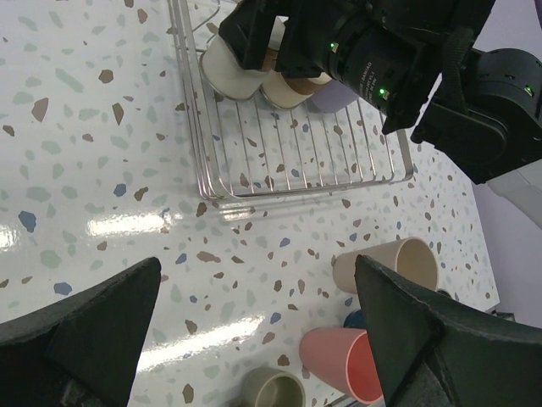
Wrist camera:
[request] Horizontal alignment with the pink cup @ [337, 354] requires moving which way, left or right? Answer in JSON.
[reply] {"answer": "right"}
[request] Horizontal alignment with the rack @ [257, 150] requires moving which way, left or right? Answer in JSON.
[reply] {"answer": "left"}
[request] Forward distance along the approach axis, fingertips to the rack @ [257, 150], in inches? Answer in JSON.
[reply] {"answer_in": 11.5}
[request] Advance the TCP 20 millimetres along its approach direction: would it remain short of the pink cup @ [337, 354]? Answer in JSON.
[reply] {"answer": true}
